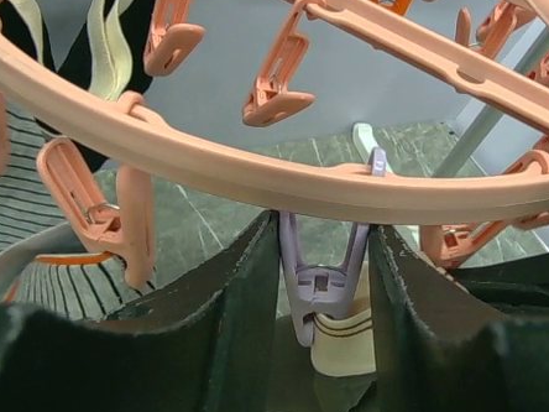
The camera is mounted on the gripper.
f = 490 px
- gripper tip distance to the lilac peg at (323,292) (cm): 2.3
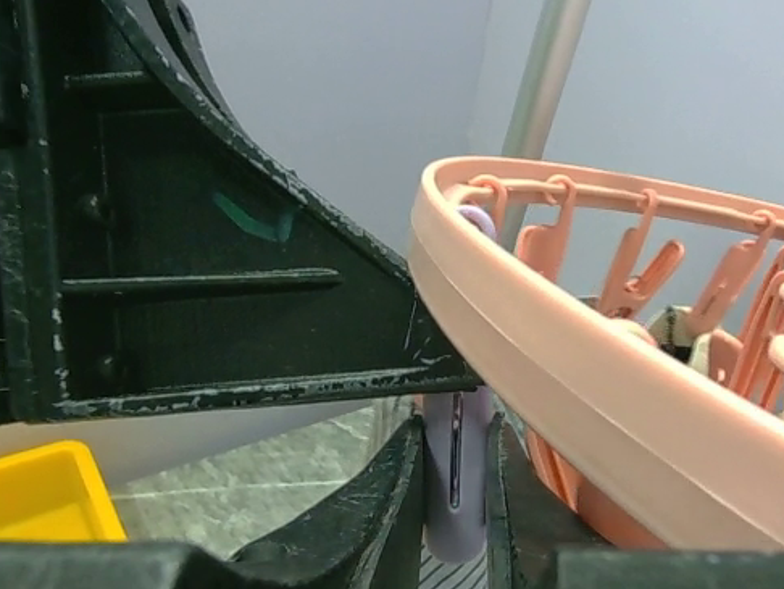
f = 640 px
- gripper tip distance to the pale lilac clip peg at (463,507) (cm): 2.1
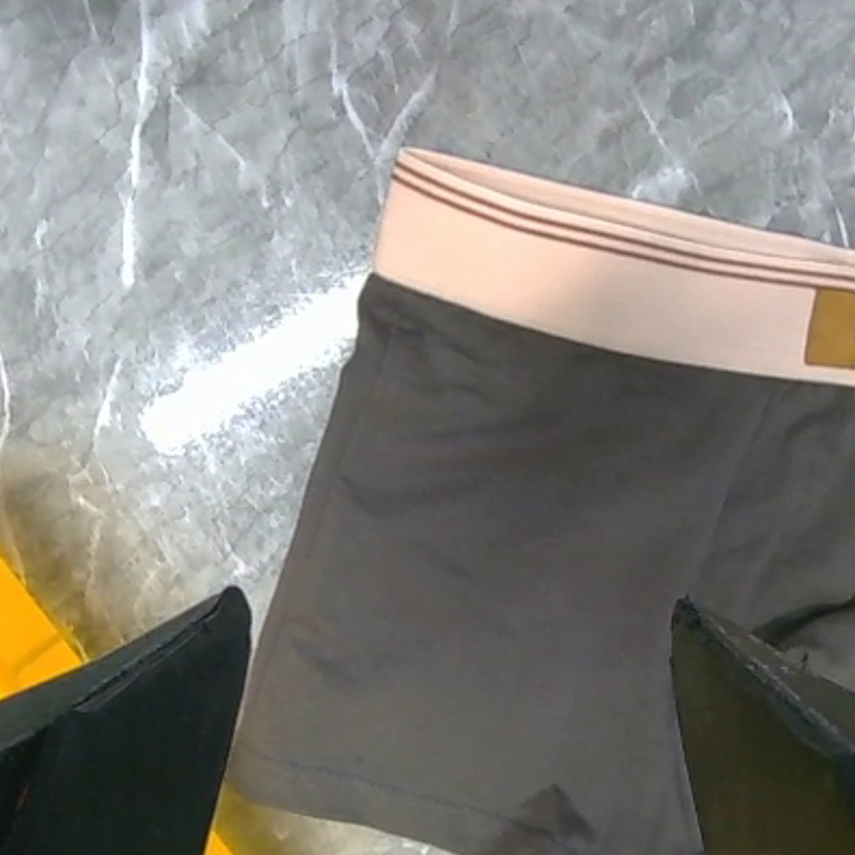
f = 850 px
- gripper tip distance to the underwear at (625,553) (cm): 13.4
